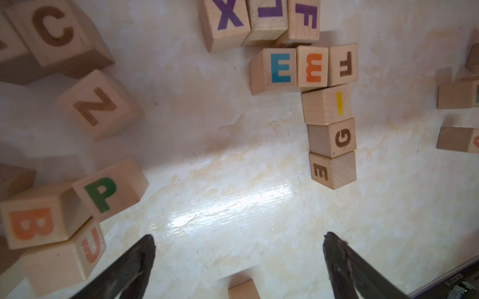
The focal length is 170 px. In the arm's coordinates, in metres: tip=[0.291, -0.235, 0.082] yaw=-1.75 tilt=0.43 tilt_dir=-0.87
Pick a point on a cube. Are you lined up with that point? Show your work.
Cube: at (110, 190)
Where the gripper would land: (216, 192)
Gap right in the picture ~ -0.075 m
Gap up in the picture ~ 0.022 m
Picture right, in the arm's axes = (cos(yaw), sin(yaw)) = (cos(-1.75), sin(-1.75)) = (-0.178, -0.984)
Picture up, in the arm's axes = (-sin(yaw), cos(yaw)) = (0.984, -0.178)
Move = gap right * picture right + gap up * picture up = -0.075 * (-0.178, -0.984) + 0.022 * (0.984, -0.178) = (0.035, 0.070) m
Goal = tip + move = (0.291, -0.235) + (0.035, 0.070) = (0.326, -0.165) m
Length of the move = sqrt(0.035**2 + 0.070**2) = 0.078 m
Lined up (within 0.02 m)? 0.078 >= 0.02, so no
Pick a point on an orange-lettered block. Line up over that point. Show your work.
Orange-lettered block: at (59, 265)
Where the gripper would land: (216, 192)
Gap right in the picture ~ -0.109 m
Gap up in the picture ~ -0.023 m
Picture right, in the arm's axes = (cos(yaw), sin(yaw)) = (cos(-1.75), sin(-1.75)) = (-0.178, -0.984)
Picture up, in the arm's axes = (-sin(yaw), cos(yaw)) = (0.984, -0.178)
Move = gap right * picture right + gap up * picture up = -0.109 * (-0.178, -0.984) + (-0.023) * (0.984, -0.178) = (-0.003, 0.111) m
Goal = tip + move = (0.291, -0.235) + (-0.003, 0.111) = (0.288, -0.124) m
Length of the move = sqrt((-0.003)**2 + 0.111**2) = 0.111 m
Lined up before moving (within 0.02 m)? 0.111 >= 0.02, so no
